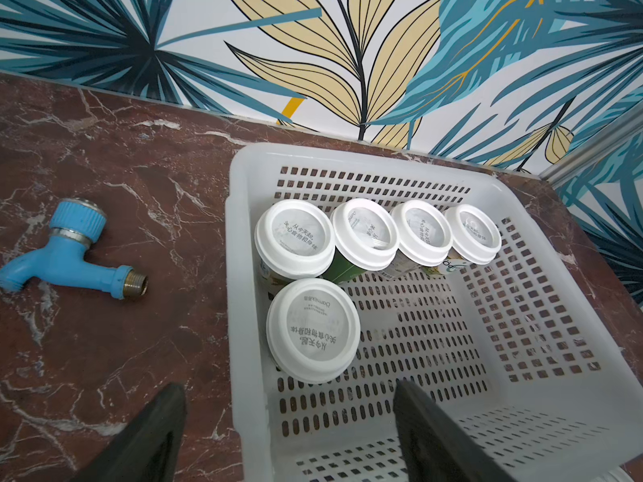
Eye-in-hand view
distance, fingertips to the pale perforated basket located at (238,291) (mm): 84
the small blue tap fitting approach depth from the fingertips (mm): 135
the small blue tap fitting left or right of hand: left
